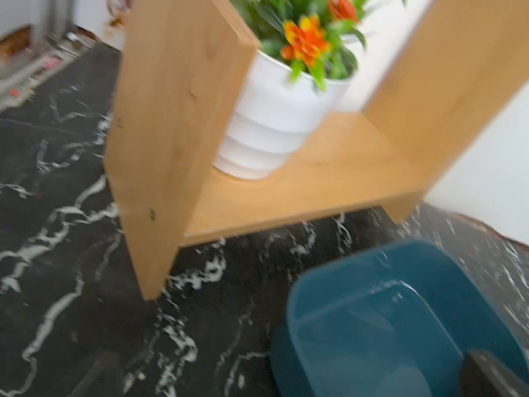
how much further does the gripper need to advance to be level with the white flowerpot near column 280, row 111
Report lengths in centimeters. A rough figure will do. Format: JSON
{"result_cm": 18}

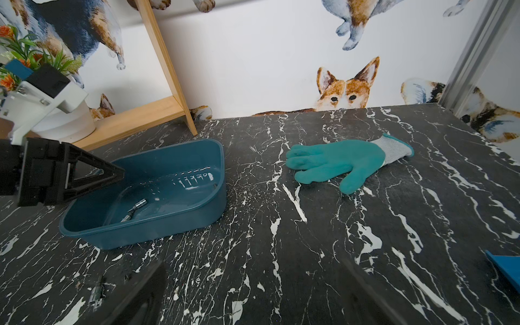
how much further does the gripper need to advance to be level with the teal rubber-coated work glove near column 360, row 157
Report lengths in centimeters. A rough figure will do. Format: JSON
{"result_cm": 24}

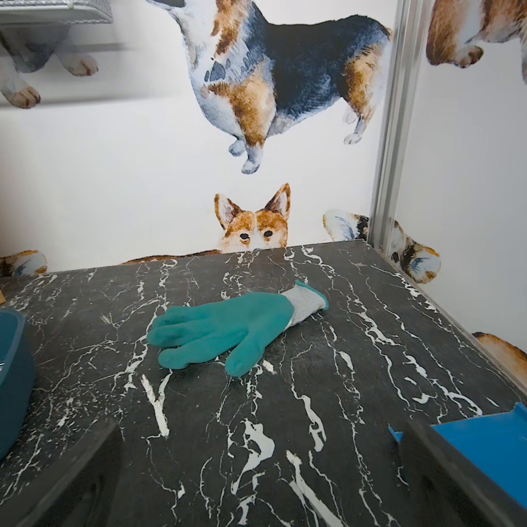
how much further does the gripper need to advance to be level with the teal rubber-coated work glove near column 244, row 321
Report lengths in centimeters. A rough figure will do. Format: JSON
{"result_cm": 23}

